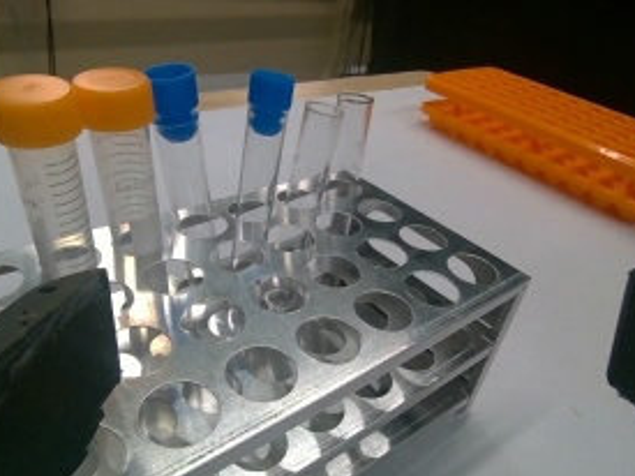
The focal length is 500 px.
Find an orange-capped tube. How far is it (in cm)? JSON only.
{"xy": [114, 93], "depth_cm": 13.0}
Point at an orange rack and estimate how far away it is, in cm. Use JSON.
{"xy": [624, 165], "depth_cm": 38.3}
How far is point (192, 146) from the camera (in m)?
0.158
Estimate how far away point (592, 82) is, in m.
1.119
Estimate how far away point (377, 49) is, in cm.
154.1
